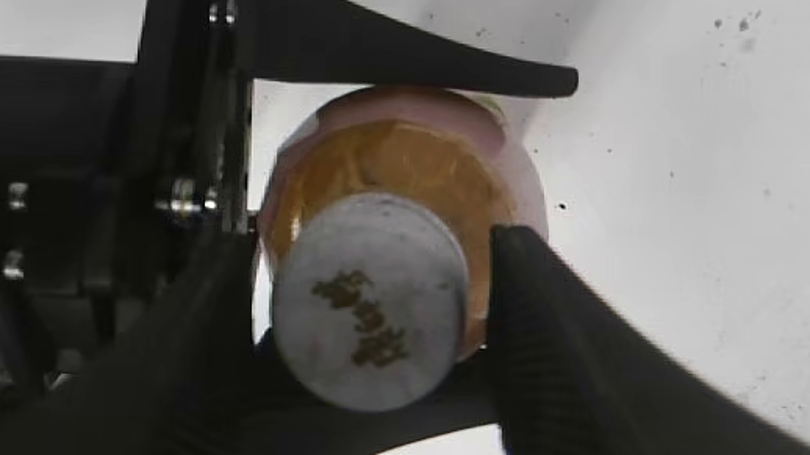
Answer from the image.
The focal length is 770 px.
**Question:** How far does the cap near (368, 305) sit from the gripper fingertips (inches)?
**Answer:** 0.6in

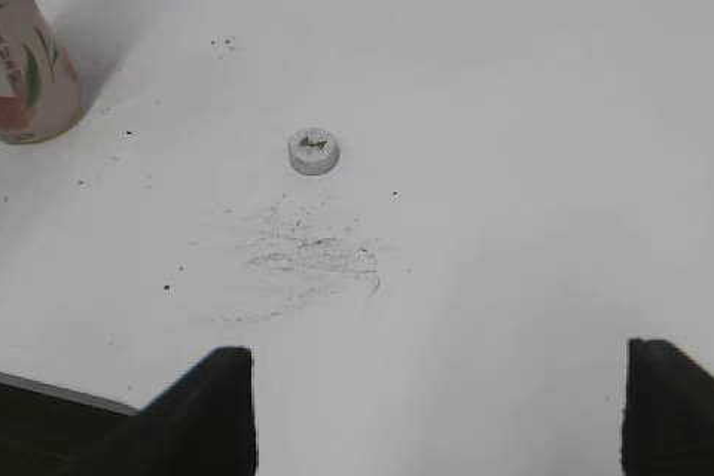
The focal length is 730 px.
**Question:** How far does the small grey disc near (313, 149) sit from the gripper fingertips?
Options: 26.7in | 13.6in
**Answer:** 13.6in

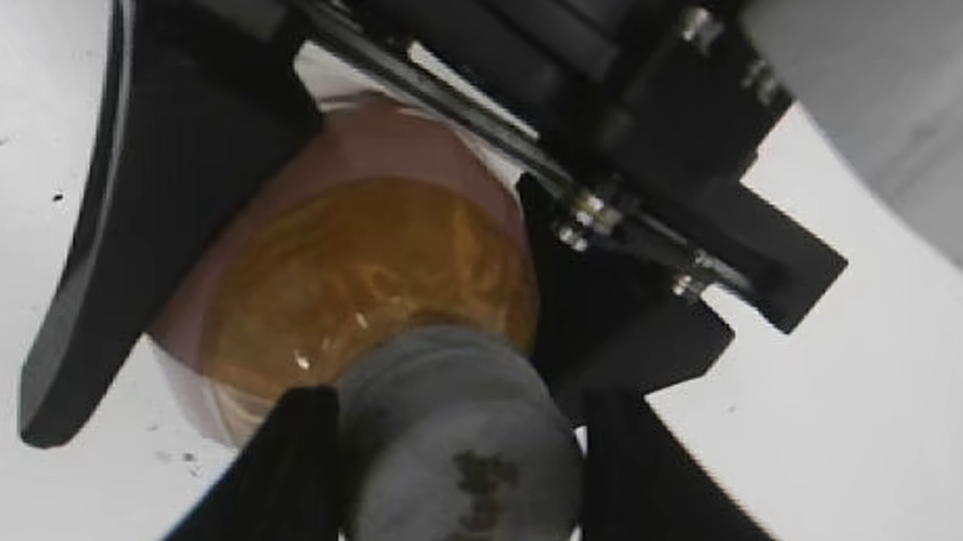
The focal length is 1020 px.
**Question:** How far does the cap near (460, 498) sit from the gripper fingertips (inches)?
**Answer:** 0.5in

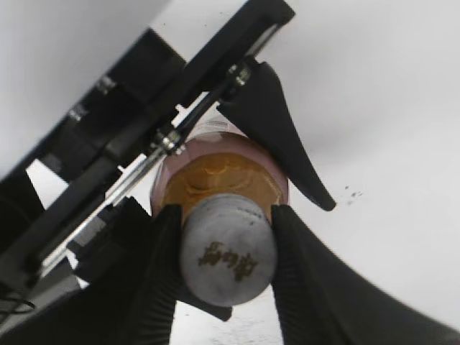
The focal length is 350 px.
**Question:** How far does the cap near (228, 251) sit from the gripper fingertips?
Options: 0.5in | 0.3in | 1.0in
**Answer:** 1.0in

